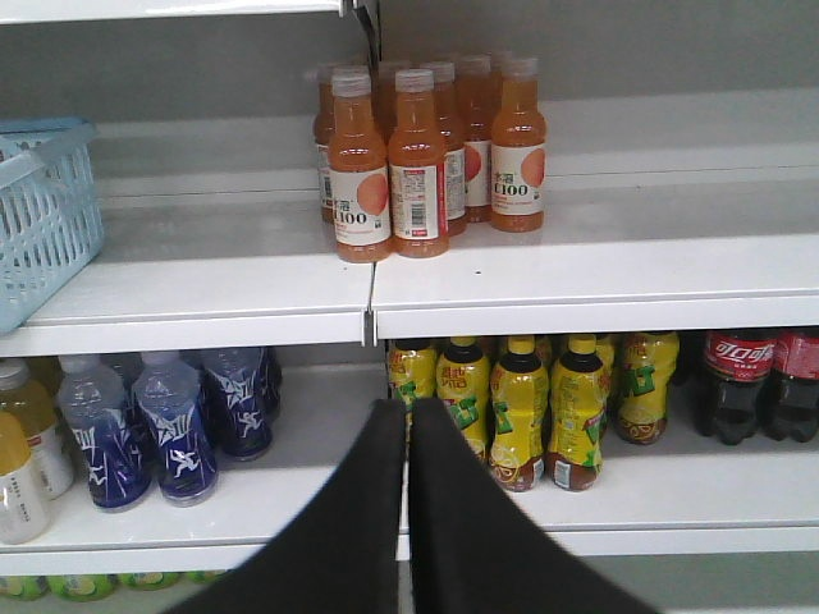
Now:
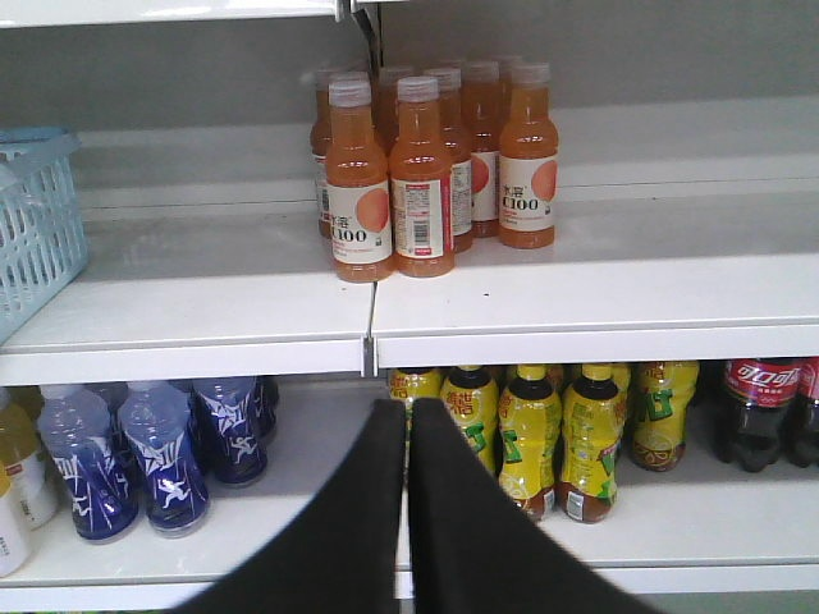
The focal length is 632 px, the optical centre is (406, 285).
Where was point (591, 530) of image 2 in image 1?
[578, 497]
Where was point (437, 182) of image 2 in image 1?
[432, 167]
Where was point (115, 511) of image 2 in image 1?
[129, 480]
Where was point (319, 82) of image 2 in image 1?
[322, 75]
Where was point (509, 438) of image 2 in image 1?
[501, 409]
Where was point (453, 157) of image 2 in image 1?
[448, 145]
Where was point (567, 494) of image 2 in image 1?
[555, 463]
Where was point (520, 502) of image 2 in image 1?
[511, 472]
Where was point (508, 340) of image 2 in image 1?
[498, 313]
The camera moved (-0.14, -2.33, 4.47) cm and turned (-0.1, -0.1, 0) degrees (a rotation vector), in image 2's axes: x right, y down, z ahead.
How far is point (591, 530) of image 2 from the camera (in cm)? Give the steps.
In image 1: (578, 497)
Lens distortion: small
With the camera's turn undone = (578, 497) rotated by (0.1, 0.1, 0) degrees = (579, 496)
Parallax in y = 496 - 530 = -34 px
Pixels from centre = 496 - 285 = 211 px
Depth = (focal length * move down - pixels from centre * move ahead) / parallax = (632 * (-2.33) - 211 * 4.47) / (-34) = (-1472.56 - 943.17) / (-34) = -2415.73 / (-34) = 71.1 cm
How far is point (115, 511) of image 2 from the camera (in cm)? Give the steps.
In image 1: (129, 480)
Lens distortion: small
With the camera's turn undone = (129, 480) rotated by (0.1, 0.1, 0) degrees = (130, 479)
Parallax in y = 479 - 511 = -32 px
Pixels from centre = 479 - 285 = 194 px
Depth = (focal length * move down - pixels from centre * move ahead) / parallax = (632 * (-2.33) - 194 * 4.47) / (-32) = (-1472.56 - 867.18) / (-32) = -2339.74 / (-32) = 73.1 cm
